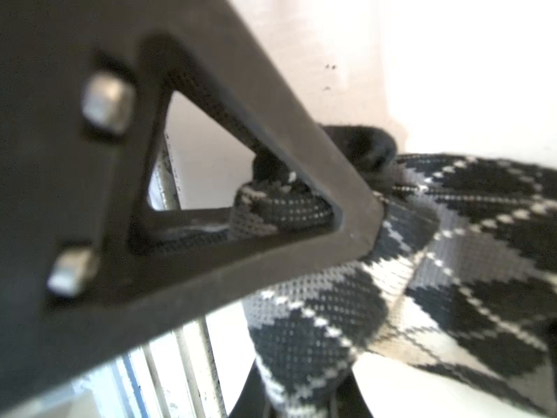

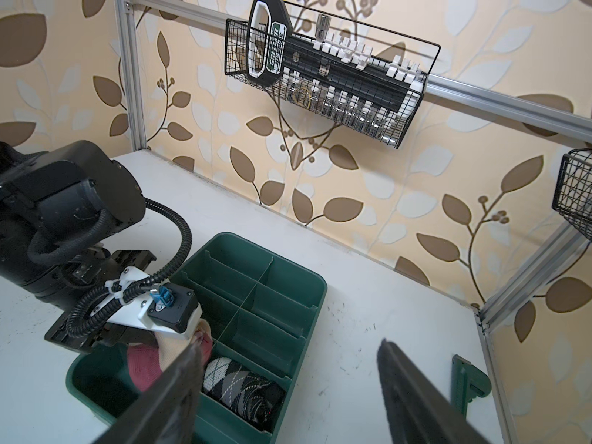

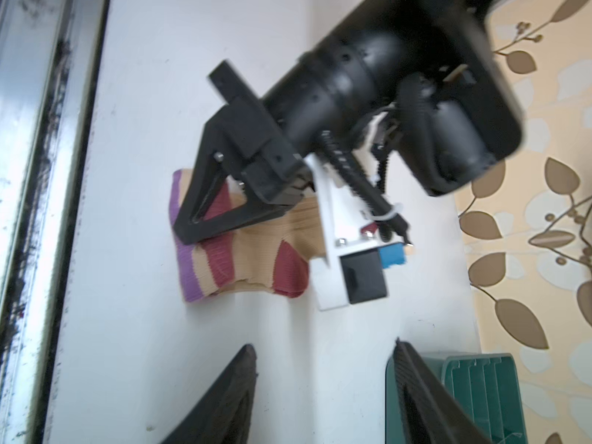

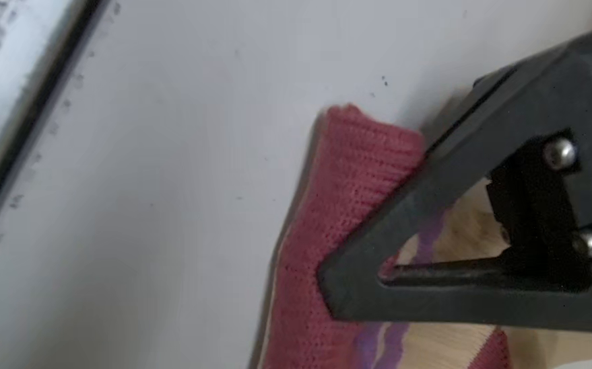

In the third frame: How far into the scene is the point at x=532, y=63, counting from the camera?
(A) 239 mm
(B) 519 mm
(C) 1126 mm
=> B
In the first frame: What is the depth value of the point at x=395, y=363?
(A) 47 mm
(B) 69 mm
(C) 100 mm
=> C
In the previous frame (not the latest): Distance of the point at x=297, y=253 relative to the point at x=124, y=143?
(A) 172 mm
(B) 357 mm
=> A
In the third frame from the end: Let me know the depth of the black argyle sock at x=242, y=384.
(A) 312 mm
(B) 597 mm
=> A
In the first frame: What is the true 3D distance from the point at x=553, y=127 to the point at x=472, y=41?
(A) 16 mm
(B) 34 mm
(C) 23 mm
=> B
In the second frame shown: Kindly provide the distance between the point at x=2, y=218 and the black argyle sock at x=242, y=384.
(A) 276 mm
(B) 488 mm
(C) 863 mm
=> A
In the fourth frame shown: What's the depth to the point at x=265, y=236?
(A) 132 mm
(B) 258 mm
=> A
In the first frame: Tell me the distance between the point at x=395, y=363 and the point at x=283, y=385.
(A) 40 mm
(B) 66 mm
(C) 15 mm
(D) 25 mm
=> B
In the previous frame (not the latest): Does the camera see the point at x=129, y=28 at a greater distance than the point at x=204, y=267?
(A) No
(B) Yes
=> B
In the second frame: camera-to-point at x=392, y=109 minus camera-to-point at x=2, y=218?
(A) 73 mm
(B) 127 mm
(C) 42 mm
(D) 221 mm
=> D
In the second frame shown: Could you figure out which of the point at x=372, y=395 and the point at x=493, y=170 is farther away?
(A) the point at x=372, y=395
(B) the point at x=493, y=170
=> B
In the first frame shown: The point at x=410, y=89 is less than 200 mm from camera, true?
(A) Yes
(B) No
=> A
